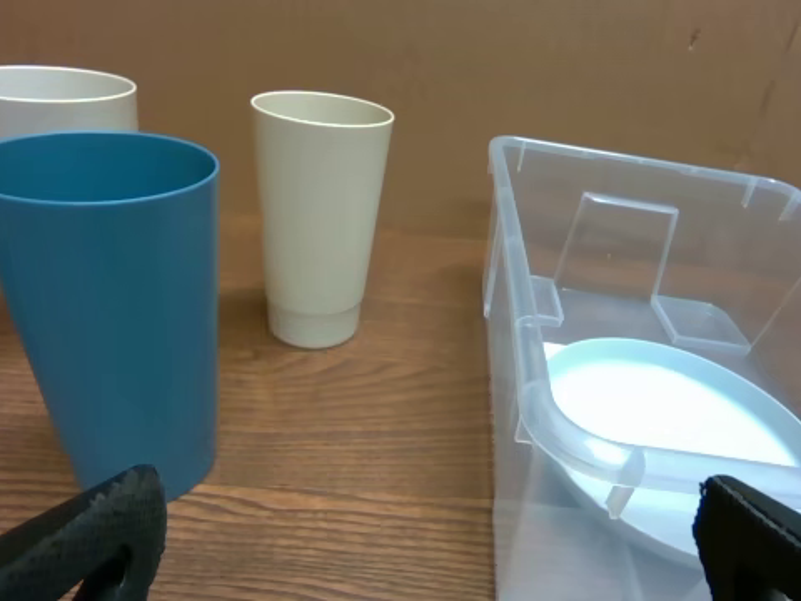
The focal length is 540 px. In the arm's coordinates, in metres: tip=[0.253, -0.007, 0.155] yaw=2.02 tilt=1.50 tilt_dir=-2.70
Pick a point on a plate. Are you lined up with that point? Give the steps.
Plate: pixel (643, 393)
Where the gripper would land if lowered straight down: below the picture
Error right in the picture: about 0.162 m
Error up in the picture: about 0.219 m
Picture right, in the arm's axes = (cos(yaw), sin(yaw)) = (cos(2.02), sin(2.02)) = (-0.434, 0.901)
Picture up, in the arm's axes = (-sin(yaw), cos(yaw)) = (-0.901, -0.434)
Move = error right * picture right + error up * picture up = 0.162 * (-0.434, 0.901) + 0.219 * (-0.901, -0.434) = (-0.268, 0.051) m
Target = tip + move = (0.253, -0.007) + (-0.268, 0.051) = (-0.015, 0.044) m
Length of the move = sqrt((-0.268)^2 + 0.051^2) = 0.273 m
Lined up (within 0.02 m)? 0.273 >= 0.02, so no
